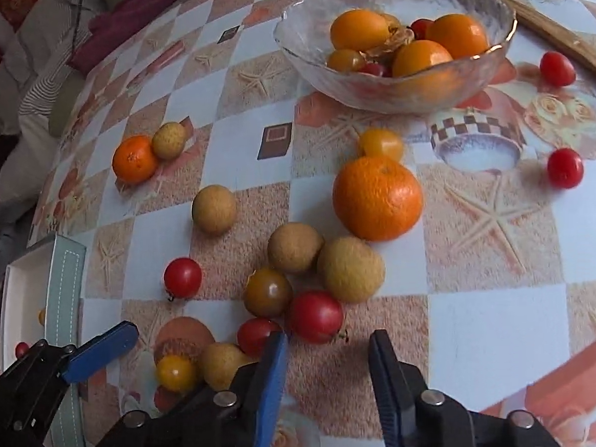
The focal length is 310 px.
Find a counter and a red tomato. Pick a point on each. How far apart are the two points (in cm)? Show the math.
Counter: pixel (509, 322), depth ≈ 11.3 cm
Red tomato: pixel (315, 316), depth ≈ 11.9 cm
Difference in the image plane ≈ 8.2 cm
Depth difference = 11.9 − 11.3 = 0.6 cm
Distance = √(difference in the image plane² + depth difference²) = √(8.2² + 0.6²) = 8.2 cm
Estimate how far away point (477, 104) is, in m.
0.140
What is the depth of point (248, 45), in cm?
21.3
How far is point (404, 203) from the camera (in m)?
0.113
